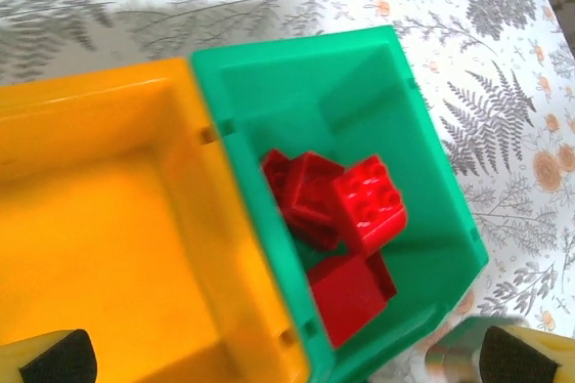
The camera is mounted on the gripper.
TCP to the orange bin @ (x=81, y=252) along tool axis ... 100 mm
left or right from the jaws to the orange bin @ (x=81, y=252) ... Left
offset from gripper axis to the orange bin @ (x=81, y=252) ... 102 mm to the left, 39 mm down
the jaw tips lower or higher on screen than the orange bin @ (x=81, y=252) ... Lower
